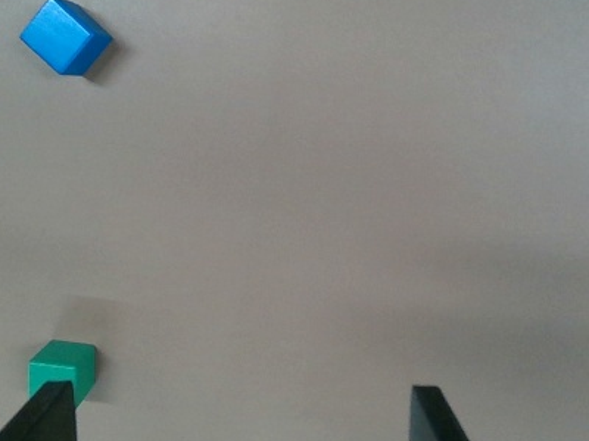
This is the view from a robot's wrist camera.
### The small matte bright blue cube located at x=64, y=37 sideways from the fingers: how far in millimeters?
Roughly 181 millimeters left.

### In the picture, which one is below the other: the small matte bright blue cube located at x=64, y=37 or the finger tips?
The finger tips appear below the small matte bright blue cube located at x=64, y=37 in the picture.

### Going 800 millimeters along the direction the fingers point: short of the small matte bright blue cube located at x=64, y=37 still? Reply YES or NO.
NO

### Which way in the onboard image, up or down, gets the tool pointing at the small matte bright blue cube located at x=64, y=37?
Shift up.

